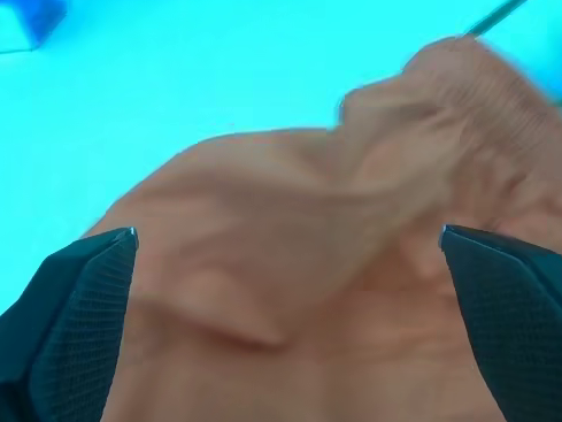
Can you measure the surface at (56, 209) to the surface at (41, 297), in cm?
about 26.8 centimeters
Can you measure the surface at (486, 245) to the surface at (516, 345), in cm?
about 1.9 centimeters
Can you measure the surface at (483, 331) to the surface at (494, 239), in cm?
about 1.8 centimeters
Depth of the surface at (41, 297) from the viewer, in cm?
about 6.6 centimeters
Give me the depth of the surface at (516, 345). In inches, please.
about 3.1 inches
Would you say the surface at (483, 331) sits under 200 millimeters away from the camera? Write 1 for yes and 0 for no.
1
